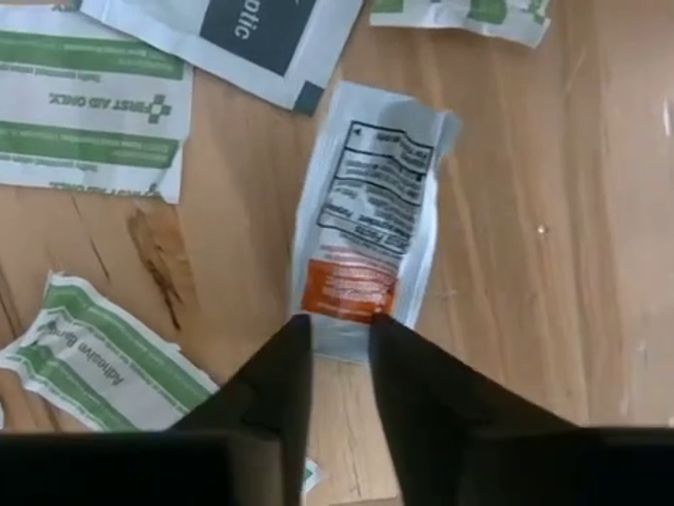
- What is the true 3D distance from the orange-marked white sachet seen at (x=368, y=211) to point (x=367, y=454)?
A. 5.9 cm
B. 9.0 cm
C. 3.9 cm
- A. 5.9 cm
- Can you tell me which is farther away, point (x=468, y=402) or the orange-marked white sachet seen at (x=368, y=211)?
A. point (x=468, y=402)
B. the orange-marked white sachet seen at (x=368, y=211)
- B. the orange-marked white sachet seen at (x=368, y=211)
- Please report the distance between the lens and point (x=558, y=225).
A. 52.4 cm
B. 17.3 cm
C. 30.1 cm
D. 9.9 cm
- D. 9.9 cm
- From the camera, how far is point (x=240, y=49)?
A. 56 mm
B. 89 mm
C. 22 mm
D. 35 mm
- B. 89 mm
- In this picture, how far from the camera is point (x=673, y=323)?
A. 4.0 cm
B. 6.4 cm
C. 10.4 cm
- C. 10.4 cm
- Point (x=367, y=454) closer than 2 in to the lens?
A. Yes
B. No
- B. No
